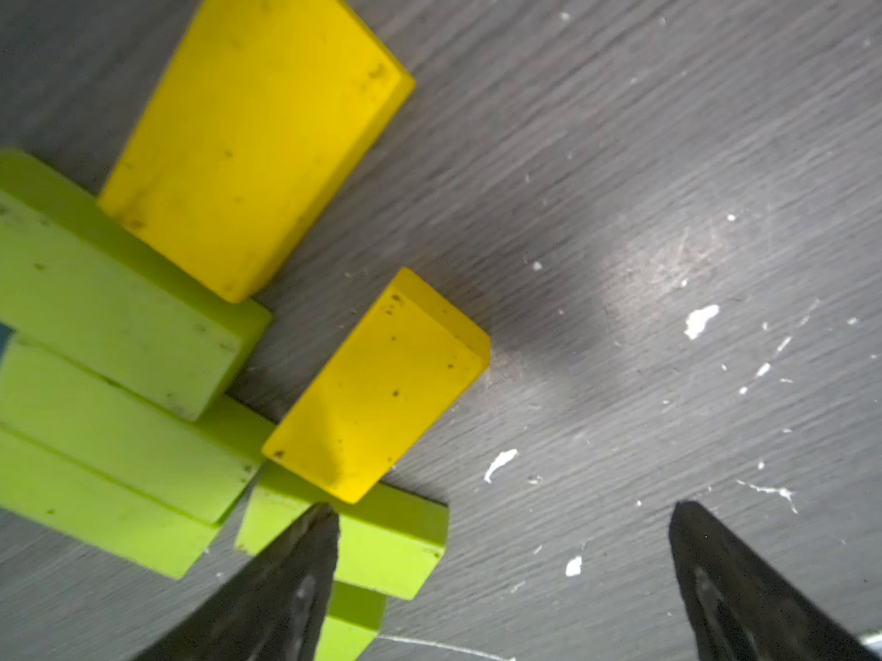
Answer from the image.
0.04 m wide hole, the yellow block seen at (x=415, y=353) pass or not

Yes

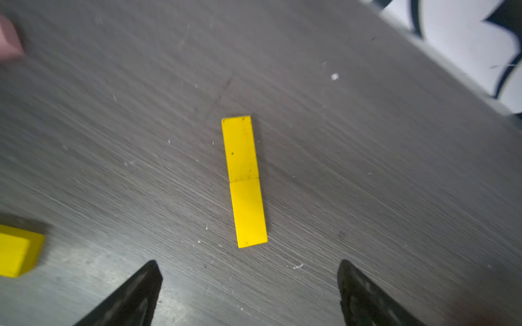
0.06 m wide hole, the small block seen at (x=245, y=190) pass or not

Yes

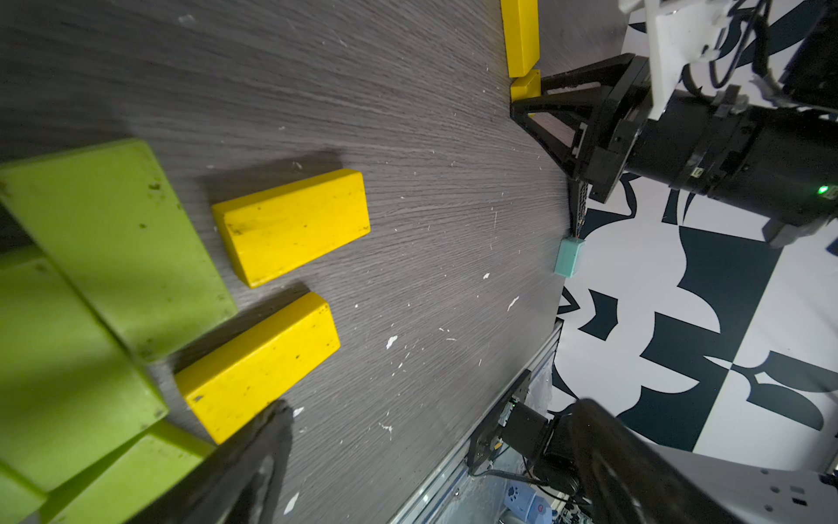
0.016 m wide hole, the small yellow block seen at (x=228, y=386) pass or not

No

